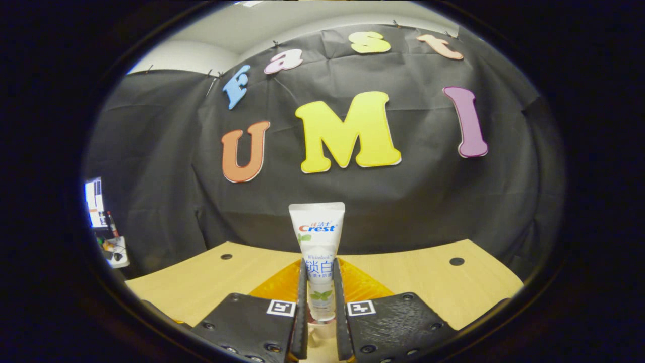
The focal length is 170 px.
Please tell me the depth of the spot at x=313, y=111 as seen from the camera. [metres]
0.564
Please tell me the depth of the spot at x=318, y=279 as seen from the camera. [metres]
0.123
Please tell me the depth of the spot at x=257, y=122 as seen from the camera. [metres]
0.645
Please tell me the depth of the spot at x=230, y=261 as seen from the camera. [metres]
0.496
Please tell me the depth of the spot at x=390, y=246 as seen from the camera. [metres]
0.531
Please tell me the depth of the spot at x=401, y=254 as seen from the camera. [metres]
0.506
